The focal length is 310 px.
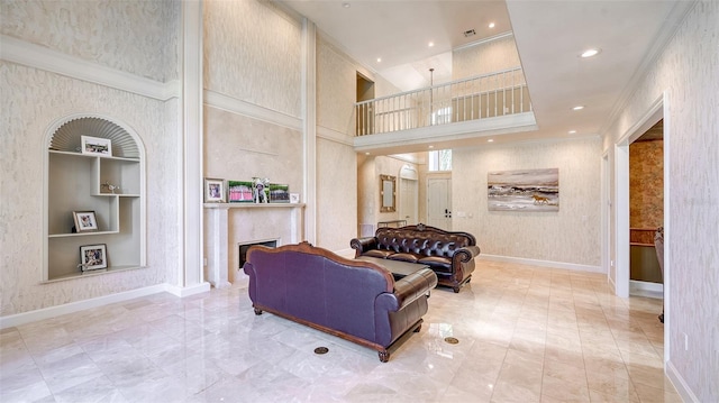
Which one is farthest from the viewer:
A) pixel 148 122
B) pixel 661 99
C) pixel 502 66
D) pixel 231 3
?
pixel 502 66

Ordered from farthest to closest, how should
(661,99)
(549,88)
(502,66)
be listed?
1. (502,66)
2. (549,88)
3. (661,99)

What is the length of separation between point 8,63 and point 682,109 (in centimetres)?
611

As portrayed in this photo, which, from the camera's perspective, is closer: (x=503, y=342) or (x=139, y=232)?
(x=503, y=342)

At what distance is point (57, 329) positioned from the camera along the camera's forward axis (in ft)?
10.4

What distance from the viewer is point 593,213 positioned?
5.96m

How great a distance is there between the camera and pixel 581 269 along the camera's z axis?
235 inches

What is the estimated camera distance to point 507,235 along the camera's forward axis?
6758 millimetres

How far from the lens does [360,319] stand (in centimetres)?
265

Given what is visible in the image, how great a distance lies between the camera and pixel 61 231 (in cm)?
381

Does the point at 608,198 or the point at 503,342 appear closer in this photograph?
the point at 503,342

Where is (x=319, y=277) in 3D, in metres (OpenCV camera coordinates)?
(-0.38, 0.73, 2.91)

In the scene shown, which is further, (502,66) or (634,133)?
(502,66)

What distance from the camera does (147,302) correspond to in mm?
4023

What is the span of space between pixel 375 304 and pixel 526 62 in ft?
8.59

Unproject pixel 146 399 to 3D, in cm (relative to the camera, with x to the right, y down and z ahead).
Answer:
(-143, 132, 204)

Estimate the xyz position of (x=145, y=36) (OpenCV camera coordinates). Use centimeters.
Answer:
(-303, -234, 432)

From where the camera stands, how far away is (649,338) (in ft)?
9.77

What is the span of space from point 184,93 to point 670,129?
5.36 meters

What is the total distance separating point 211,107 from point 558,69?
15.3 ft

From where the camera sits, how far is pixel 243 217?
5.25 m

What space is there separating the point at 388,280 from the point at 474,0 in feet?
19.6

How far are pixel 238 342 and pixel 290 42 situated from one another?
5670mm
